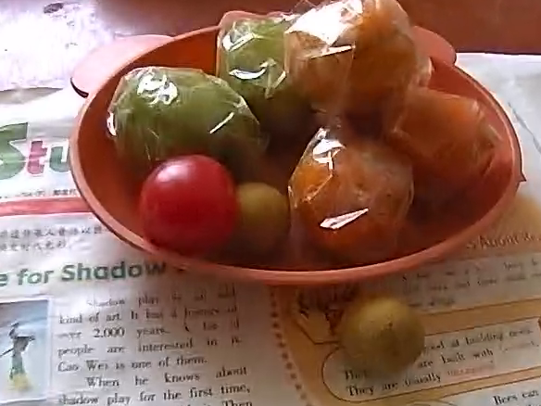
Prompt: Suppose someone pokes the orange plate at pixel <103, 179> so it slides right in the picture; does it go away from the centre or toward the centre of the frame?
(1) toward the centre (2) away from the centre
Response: 1

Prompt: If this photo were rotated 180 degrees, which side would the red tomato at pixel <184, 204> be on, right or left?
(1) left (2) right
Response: 2

